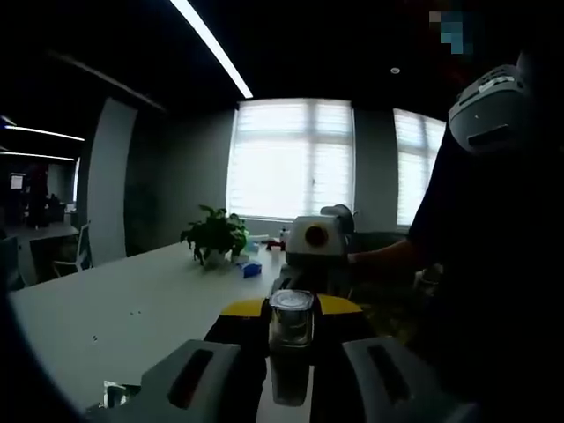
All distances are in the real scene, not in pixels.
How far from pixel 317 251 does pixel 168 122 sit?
3.708 metres

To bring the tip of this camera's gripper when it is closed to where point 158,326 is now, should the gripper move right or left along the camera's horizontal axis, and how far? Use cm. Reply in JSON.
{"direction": "left", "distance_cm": 40.3}

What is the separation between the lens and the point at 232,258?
109.9 centimetres

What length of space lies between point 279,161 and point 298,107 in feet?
2.899

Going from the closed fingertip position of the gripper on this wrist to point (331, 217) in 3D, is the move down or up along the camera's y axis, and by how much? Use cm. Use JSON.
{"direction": "up", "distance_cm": 4.3}

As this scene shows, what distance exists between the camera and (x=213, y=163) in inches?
101.93

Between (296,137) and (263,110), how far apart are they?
699 millimetres

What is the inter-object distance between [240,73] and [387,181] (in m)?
2.343

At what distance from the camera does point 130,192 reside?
108.40 inches

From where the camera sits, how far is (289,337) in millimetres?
94

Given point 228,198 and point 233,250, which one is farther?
point 228,198

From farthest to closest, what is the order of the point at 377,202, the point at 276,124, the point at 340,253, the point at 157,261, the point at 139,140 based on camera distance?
the point at 139,140, the point at 276,124, the point at 377,202, the point at 157,261, the point at 340,253

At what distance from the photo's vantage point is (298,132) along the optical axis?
2.471 metres

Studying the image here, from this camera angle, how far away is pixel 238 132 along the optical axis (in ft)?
8.524

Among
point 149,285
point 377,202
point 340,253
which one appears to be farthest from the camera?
point 377,202

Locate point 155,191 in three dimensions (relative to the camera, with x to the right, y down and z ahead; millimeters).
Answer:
(-2289, -343, 2699)

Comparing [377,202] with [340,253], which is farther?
[377,202]

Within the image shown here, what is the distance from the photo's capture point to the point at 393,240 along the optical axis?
1.720 meters

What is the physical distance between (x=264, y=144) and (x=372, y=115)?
1.659 metres

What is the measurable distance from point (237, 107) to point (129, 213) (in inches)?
113.93

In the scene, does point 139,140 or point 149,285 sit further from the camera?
point 139,140

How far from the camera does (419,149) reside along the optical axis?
219.7 cm

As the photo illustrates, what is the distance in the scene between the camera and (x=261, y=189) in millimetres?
2576

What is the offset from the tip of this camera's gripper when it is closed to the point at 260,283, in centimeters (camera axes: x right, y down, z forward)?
(-12.1, 30.5, 74.3)

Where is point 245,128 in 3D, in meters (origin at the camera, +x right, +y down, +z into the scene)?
(-0.605, -1.253, 2.583)

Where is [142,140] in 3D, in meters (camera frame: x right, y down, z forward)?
(-2.886, -1.422, 2.736)

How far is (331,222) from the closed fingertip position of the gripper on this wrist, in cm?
10.7
